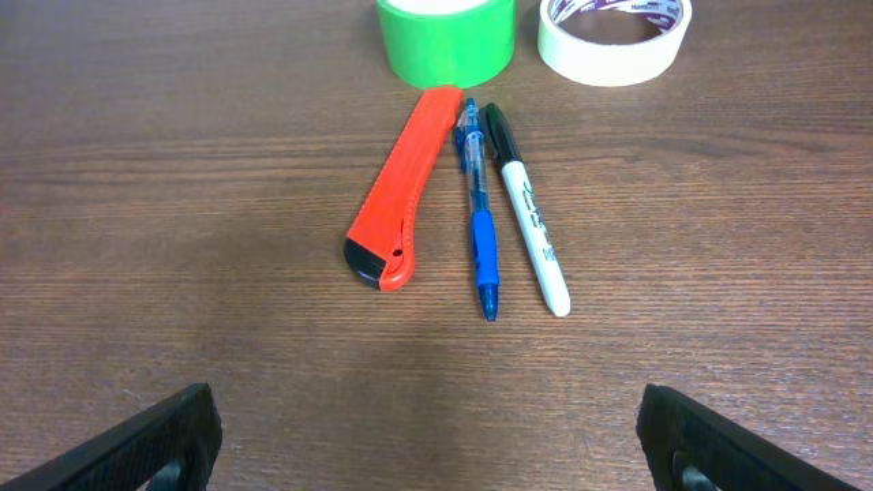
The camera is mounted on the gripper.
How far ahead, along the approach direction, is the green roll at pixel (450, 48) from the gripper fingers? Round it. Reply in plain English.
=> For the fingertips to be even with the green roll at pixel (450, 48), the arm must advance 9 inches.
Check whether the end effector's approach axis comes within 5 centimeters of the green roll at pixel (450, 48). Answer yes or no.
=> No
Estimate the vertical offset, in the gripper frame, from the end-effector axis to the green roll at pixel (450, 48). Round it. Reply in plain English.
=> The up/down offset of the green roll at pixel (450, 48) from the tool axis, in the gripper's own frame, is 3 inches up.
